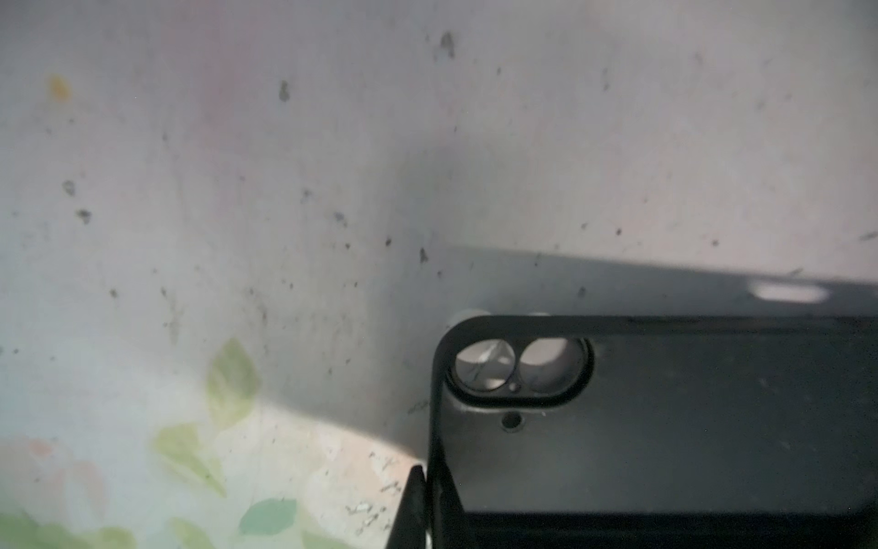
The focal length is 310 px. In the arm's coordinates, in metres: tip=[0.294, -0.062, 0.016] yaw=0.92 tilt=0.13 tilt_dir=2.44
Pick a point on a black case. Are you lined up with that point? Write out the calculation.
Black case: at (769, 376)
Where the gripper would land: (424, 455)
Gap right in the picture: about 0.101 m
Gap up in the picture: about 0.031 m
Picture right, in the arm's axes = (cos(yaw), sin(yaw)) = (cos(0.92), sin(0.92)) = (0.606, 0.796)
Picture up, in the arm's axes = (-sin(yaw), cos(yaw)) = (-0.796, 0.606)
Move = gap right * picture right + gap up * picture up = 0.101 * (0.606, 0.796) + 0.031 * (-0.796, 0.606) = (0.037, 0.099) m
Target = tip + move = (0.294, -0.062) + (0.037, 0.099) = (0.331, 0.037) m
Length of the move = sqrt(0.037^2 + 0.099^2) = 0.106 m
Lined up (within 0.02 m)? 0.106 >= 0.02, so no
